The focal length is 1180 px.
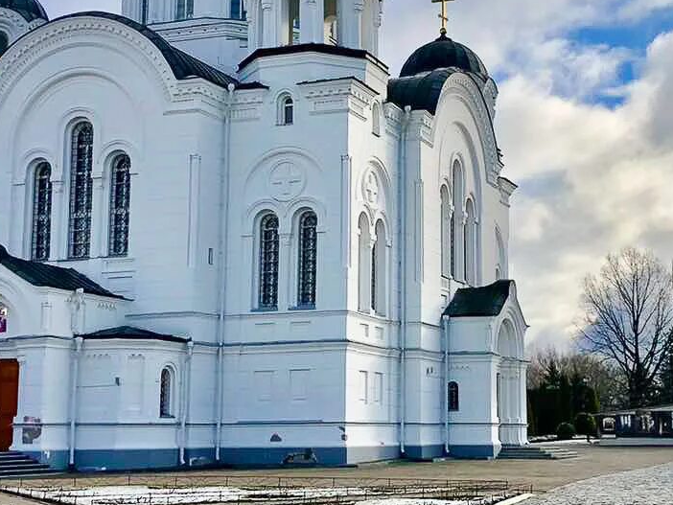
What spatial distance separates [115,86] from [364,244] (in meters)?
8.88

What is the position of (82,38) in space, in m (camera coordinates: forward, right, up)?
(36.61, -7.61, 6.47)

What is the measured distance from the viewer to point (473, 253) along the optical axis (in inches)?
1733

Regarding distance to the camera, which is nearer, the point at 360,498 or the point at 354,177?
the point at 360,498

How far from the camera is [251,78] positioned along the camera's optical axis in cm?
3638

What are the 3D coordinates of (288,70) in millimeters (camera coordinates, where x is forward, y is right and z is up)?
(35617, -1414, 5453)

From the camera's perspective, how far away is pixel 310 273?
3488 cm

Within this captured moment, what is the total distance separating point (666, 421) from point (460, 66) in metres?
22.5

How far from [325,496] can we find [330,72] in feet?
55.3

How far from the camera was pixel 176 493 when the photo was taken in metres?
23.5

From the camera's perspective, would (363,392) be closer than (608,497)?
No

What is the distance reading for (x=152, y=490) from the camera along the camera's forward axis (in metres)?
24.3

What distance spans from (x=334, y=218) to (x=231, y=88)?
17.6ft

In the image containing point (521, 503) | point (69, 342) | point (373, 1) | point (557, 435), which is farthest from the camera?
point (557, 435)

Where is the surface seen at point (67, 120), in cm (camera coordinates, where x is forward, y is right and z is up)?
(3691, -813, 403)

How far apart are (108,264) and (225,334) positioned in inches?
159

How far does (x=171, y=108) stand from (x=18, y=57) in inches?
216

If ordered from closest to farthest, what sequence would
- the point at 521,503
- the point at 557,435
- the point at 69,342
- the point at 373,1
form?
the point at 521,503, the point at 69,342, the point at 373,1, the point at 557,435

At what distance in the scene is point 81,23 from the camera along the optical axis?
36.5 metres

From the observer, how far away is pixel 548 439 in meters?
61.4

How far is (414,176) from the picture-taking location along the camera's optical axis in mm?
37968

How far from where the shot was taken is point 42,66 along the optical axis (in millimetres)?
37109

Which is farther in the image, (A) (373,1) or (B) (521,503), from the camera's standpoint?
(A) (373,1)
